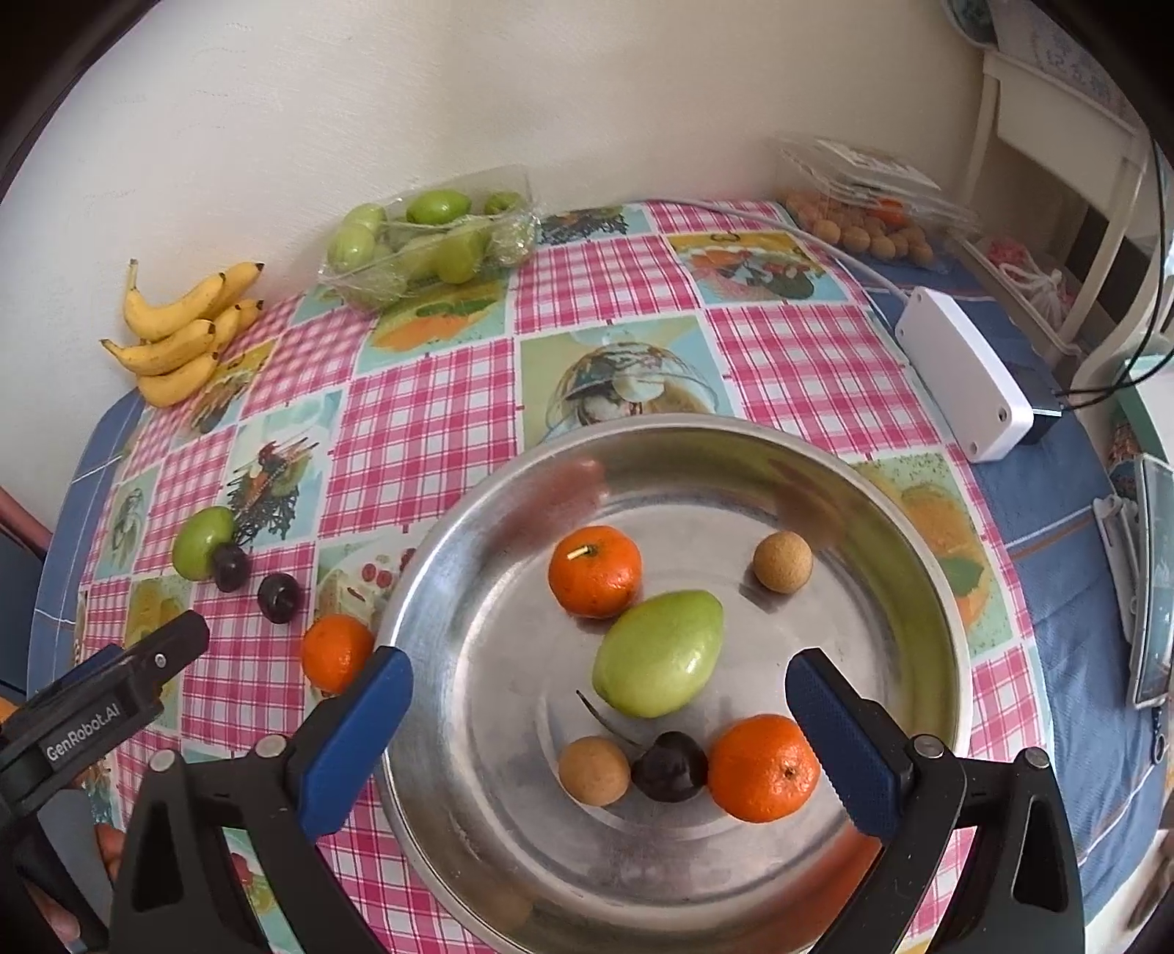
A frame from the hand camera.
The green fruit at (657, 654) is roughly 5.4 centimetres across.
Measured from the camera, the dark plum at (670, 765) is 14.1 centimetres away.
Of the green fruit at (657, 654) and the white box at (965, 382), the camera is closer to the green fruit.
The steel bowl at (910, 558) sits 15.2 centimetres from the camera.
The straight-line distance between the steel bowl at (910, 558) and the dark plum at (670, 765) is 12.5 centimetres.
